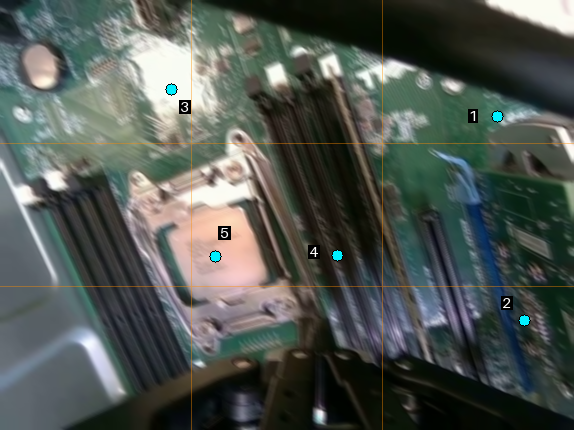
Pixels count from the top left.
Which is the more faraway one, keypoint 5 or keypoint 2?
keypoint 5

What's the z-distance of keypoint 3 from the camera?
roughly 6.4 in

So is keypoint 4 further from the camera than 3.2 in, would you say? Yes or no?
yes

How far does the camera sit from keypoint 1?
roughly 5.6 in

